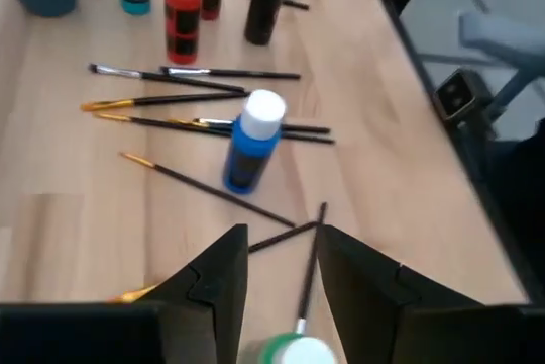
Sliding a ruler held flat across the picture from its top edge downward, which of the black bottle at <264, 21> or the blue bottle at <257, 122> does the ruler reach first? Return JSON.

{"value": "the black bottle"}

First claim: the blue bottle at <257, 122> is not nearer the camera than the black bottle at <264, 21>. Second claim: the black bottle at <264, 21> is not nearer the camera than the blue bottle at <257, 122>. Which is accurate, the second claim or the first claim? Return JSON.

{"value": "the second claim"}

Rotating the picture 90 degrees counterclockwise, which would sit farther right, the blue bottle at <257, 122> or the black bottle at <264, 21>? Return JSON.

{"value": "the blue bottle"}

